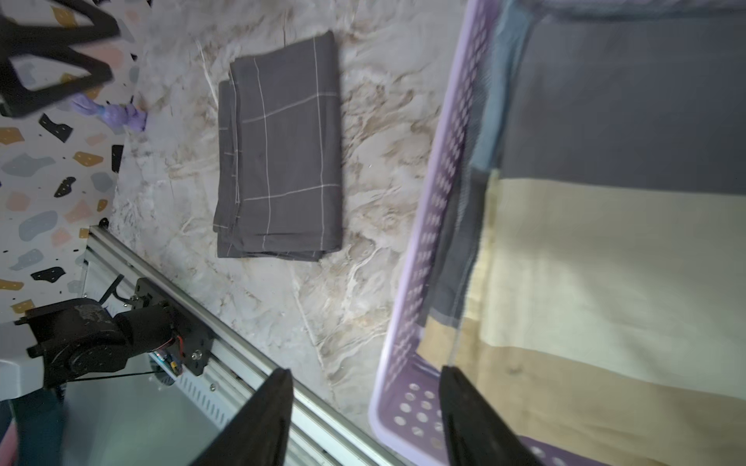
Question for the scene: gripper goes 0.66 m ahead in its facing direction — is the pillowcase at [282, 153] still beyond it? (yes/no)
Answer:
no
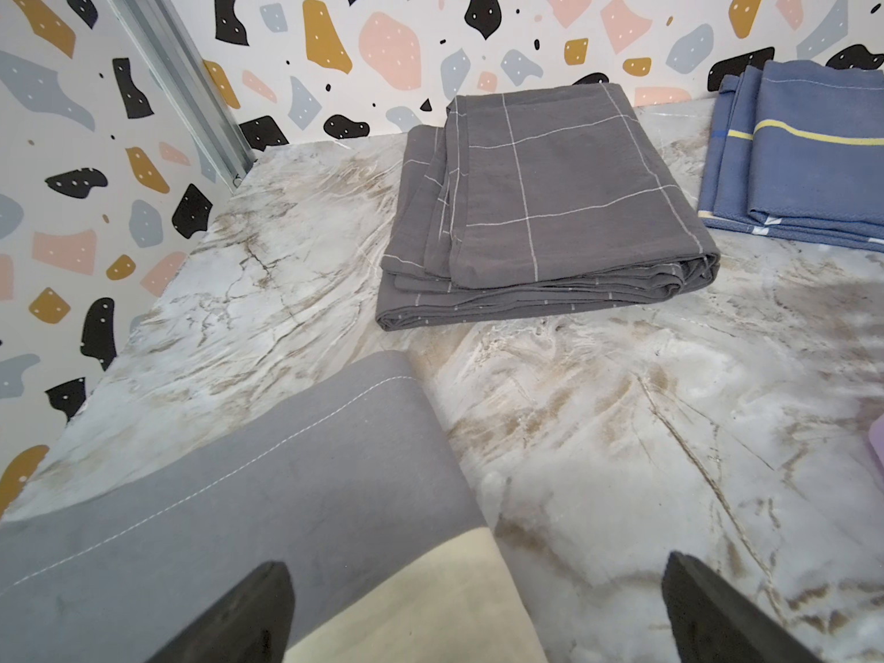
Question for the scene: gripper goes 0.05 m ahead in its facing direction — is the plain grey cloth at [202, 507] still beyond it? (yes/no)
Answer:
yes
